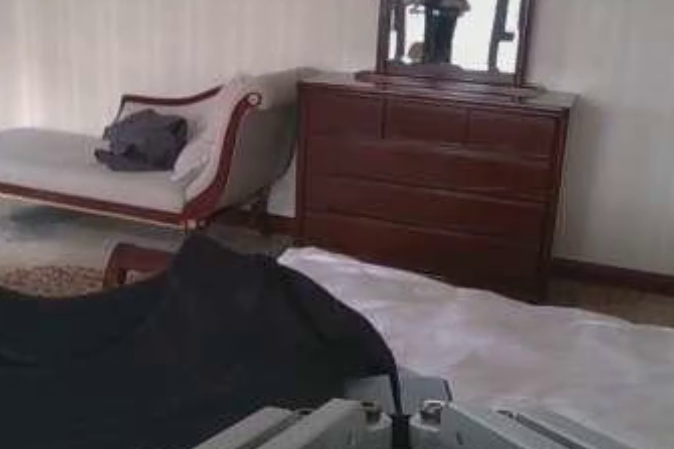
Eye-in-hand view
Quick check: width of the black handbag seen at (143,141) (meters)?
roughly 0.29 metres
So how long's the black handbag seen at (143,141) (meters)?
roughly 0.42 metres
Find which of the dresser seen at (431,174) and the bed seen at (622,365) lies farther from the camera.
the dresser
Where along the depth axis is the black handbag seen at (143,141), counting from the camera (meters)?
roughly 3.71 metres
How far does the chaise seen at (61,162) lie from the point of view of this shot (meters)?
roughly 3.80 metres
what is distance between the dresser seen at (431,174) and the bed seen at (622,365)
Answer in meters.
roughly 1.86 metres
